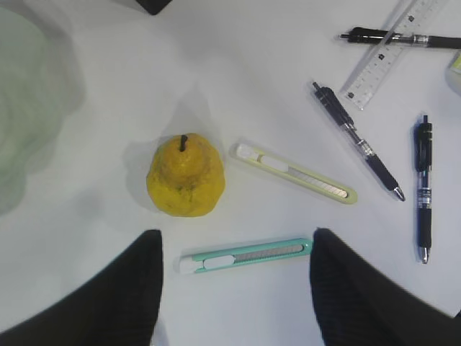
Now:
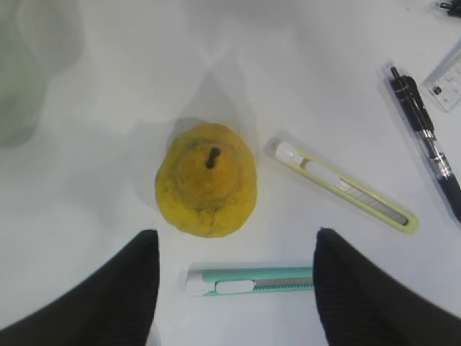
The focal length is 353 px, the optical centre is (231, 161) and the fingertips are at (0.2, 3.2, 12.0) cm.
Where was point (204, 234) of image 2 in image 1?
[187, 212]
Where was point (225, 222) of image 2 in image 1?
[201, 198]
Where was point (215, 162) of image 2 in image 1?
[185, 146]
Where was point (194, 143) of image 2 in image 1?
[171, 141]
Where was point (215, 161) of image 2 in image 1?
[185, 144]
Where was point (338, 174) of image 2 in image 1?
[287, 164]
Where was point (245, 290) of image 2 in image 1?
[228, 264]
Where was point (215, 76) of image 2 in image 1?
[185, 103]
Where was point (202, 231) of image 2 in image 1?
[184, 207]
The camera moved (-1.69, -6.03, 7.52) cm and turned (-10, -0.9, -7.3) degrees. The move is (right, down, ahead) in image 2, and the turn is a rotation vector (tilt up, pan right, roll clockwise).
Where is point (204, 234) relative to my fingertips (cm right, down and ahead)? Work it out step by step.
In image 1: (187, 212)
Lens distortion: small
With the camera's turn undone = (187, 212) rotated by (10, 0.9, 7.3) degrees = (191, 145)
Shift in y = 145 − 234 = -89 px
Pixels from centre = 145 − 161 = -16 px
Depth = (focal length × move down − pixels from centre × move ahead) / shift = (353 × (-6.03) − (-16) × 7.52) / (-89) = (-2128.59 − (-120.32)) / (-89) = -2008.27 / (-89) = 22.6 cm
Right of the camera = (x − centre x) × depth / focal length = (204 − 231) × 22.6 / 353 = -1.7 cm
Down from the camera = (y − centre y) × depth / focal length = (234 − 161) × 22.6 / 353 = 4.7 cm
From the fingertips = (right, down, depth) − fingertips = (-1.7, 4.7, 22.6) − (0.2, 3.2, 12.0) = (-1.9, 1.5, 10.6) cm
Between the fingers? no
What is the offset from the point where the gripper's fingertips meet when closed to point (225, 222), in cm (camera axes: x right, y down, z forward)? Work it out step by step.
In image 1: (201, 198)
Lens distortion: small
With the camera's turn undone = (201, 198) rotated by (10, 0.9, 7.3) degrees = (206, 133)
Shift in y = 133 − 222 = -89 px
Pixels from centre = 133 − 161 = -28 px
Depth = (focal length × move down − pixels from centre × move ahead) / shift = (353 × (-6.03) − (-28) × 7.52) / (-89) = (-2128.59 − (-210.56)) / (-89) = -1918.03 / (-89) = 21.6 cm
Right of the camera = (x − centre x) × depth / focal length = (225 − 231) × 21.6 / 353 = -0.4 cm
Down from the camera = (y − centre y) × depth / focal length = (222 − 161) × 21.6 / 353 = 3.7 cm
From the fingertips = (right, down, depth) − fingertips = (-0.4, 3.7, 21.6) − (0.2, 3.2, 12.0) = (-0.6, 0.5, 9.6) cm
Between the fingers? no
